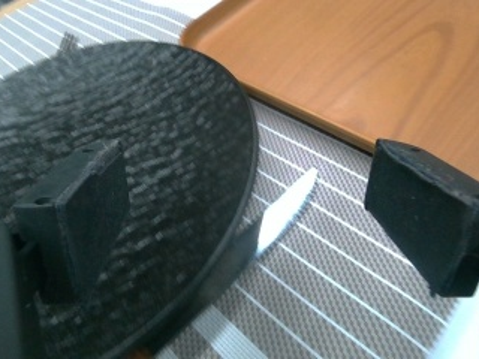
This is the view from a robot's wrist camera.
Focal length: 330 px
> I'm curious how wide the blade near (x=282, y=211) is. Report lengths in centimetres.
1.1 centimetres
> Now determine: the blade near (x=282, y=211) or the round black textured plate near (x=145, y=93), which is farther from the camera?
the round black textured plate
